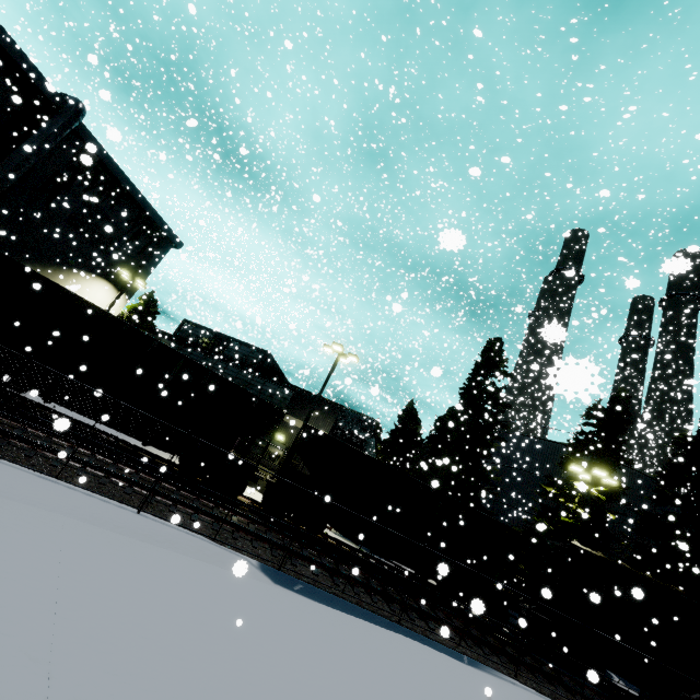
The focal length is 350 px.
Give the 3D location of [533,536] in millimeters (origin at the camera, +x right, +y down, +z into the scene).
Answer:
(11875, 12088, 22688)

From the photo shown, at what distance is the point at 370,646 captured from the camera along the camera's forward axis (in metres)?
7.20

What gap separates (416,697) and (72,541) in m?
6.28

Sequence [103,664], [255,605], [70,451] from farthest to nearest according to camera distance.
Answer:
[70,451] → [255,605] → [103,664]

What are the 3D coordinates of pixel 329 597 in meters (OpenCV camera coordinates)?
(-0.62, 7.54, 10.65)

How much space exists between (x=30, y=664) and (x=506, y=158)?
6746mm

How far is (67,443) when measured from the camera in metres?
10.7

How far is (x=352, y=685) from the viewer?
541 cm

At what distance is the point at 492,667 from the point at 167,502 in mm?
11008

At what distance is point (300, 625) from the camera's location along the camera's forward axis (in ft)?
21.6

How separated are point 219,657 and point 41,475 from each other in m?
6.52

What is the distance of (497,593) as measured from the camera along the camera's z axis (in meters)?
15.8

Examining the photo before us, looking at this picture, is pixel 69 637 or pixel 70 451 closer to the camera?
pixel 69 637

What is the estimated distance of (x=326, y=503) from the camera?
50.9 ft

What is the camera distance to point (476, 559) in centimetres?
1606

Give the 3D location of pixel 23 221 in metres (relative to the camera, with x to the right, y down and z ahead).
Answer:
(-21.41, -8.43, 22.95)

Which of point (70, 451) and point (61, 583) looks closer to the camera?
point (61, 583)

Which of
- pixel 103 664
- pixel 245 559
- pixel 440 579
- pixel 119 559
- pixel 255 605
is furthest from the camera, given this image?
pixel 440 579

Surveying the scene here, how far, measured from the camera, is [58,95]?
71.5 ft

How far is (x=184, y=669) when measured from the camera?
13.0ft

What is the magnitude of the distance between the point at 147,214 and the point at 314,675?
33674mm

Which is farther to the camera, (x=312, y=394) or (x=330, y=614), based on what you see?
(x=312, y=394)

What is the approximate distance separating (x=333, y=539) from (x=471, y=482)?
1379 centimetres
